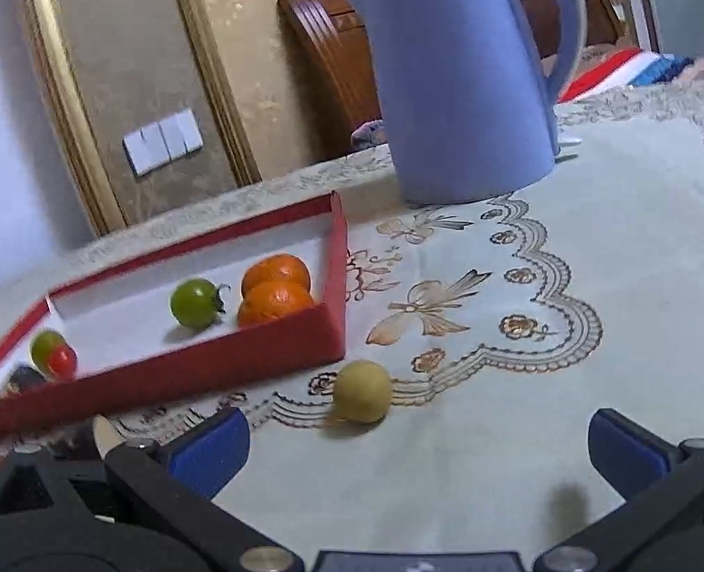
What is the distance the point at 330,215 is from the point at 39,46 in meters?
0.903

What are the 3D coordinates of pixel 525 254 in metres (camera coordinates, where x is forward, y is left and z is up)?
(0.306, -0.107, 0.020)

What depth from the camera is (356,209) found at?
19.27 inches

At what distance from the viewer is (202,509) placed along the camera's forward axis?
2.73 inches

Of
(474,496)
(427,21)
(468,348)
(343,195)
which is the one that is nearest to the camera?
(474,496)

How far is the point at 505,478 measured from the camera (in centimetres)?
16.7

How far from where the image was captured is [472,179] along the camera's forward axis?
1.366 feet

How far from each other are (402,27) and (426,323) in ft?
0.847

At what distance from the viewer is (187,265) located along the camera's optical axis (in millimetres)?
453

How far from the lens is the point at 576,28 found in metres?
0.383

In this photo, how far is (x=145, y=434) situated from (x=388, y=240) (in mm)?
224

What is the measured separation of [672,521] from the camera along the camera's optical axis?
0.058 metres

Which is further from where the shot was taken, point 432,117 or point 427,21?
point 432,117

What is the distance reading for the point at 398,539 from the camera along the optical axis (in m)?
0.159

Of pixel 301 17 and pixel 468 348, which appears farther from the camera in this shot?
pixel 301 17

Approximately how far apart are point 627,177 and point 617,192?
35 mm

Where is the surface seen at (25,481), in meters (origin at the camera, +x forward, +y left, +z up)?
(0.075, 0.061, -0.035)

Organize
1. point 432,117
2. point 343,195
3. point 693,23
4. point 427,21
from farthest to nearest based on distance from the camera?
point 693,23 > point 343,195 > point 432,117 > point 427,21

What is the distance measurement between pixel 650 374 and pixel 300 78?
1312mm

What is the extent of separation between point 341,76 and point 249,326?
44.82 inches

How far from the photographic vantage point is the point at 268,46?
1.252 metres

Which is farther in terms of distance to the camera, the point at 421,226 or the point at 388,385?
the point at 421,226

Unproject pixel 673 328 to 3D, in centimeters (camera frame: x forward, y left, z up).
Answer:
(20.2, -14.5, -2.0)
